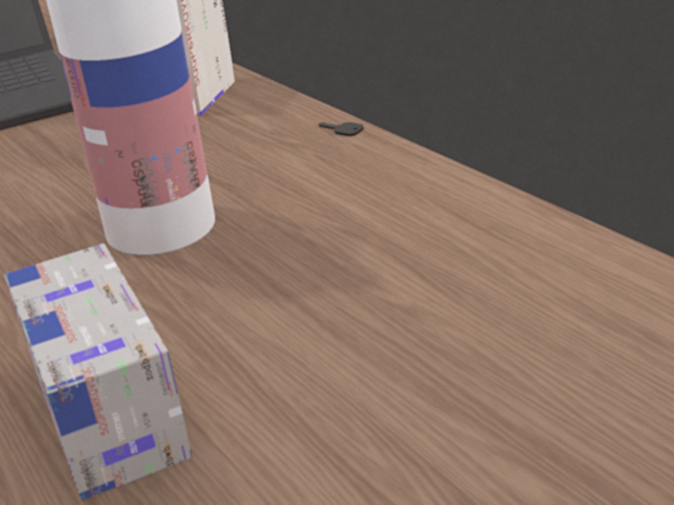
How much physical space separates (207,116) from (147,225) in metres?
0.269

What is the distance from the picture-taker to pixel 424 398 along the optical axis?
1.721 ft

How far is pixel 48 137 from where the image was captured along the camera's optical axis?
91.3cm

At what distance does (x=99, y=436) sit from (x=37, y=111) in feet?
1.899

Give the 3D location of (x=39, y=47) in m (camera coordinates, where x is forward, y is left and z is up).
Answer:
(1.124, 0.370, 0.255)

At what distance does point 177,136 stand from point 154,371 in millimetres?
246

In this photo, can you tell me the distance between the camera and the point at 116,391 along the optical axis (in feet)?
1.496

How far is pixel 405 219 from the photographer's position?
2.309 feet

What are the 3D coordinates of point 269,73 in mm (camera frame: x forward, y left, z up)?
(2915, 216, 572)

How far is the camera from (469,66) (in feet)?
9.183

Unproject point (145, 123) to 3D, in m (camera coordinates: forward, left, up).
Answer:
(0.641, 0.135, 0.091)

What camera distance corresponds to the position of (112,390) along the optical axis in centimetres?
45.5

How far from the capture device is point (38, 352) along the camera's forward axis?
0.467 m

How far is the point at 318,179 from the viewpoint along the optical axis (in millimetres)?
776

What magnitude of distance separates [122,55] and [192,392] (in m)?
0.235

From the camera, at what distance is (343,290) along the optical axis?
628 millimetres
